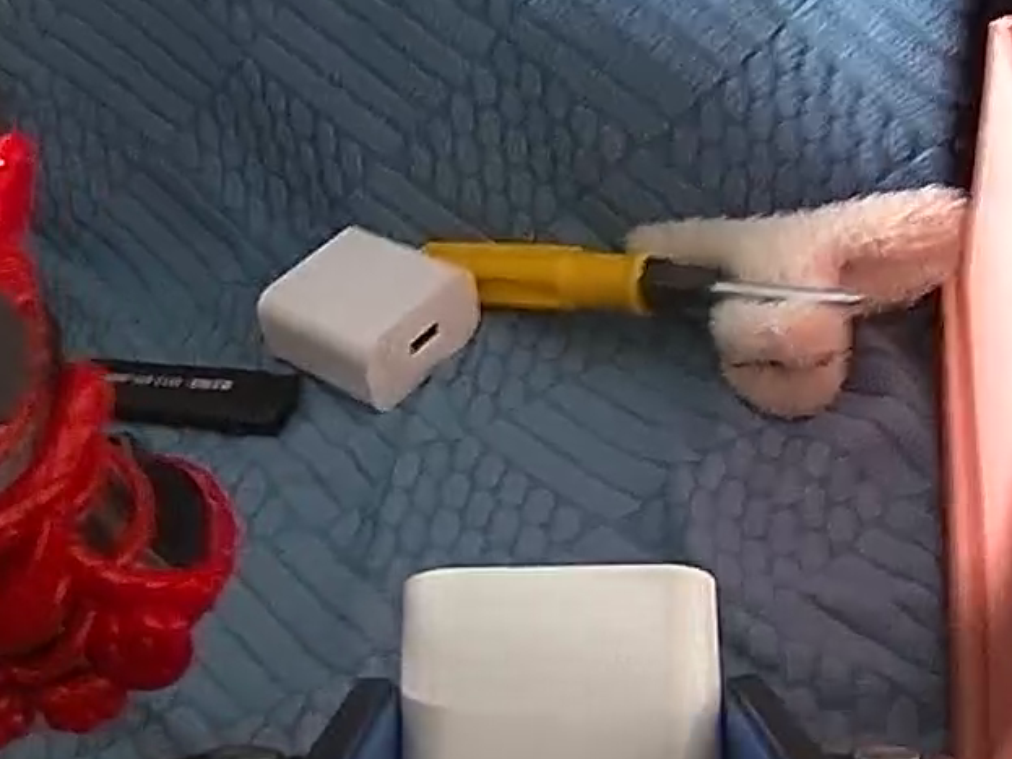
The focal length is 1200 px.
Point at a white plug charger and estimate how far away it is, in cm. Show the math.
Pixel: (366, 317)
Endpoints: (288, 271), (452, 356)
Span in the image = sqrt((452 - 288)^2 + (356 - 271)^2) = 185 px
Physical span: about 6.2 cm
Distance from the camera = focal length * physical span / span in the image = 1200 * 6.2 / 185 = 40.2 cm
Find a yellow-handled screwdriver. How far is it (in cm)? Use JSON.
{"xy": [518, 273], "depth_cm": 38.9}
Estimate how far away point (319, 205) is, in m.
0.422
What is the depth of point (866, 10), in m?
0.330
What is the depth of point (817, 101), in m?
0.355
